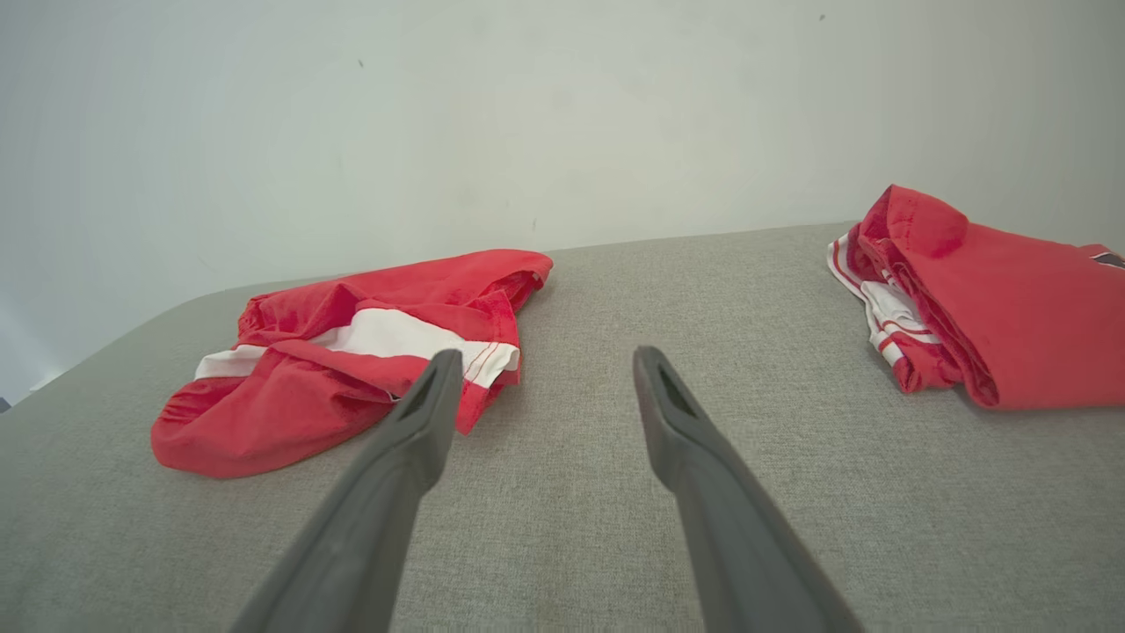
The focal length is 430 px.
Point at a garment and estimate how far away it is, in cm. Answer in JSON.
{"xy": [341, 337], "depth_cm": 27.5}
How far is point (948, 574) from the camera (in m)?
0.159
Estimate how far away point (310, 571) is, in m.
0.055
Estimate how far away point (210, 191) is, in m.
0.660
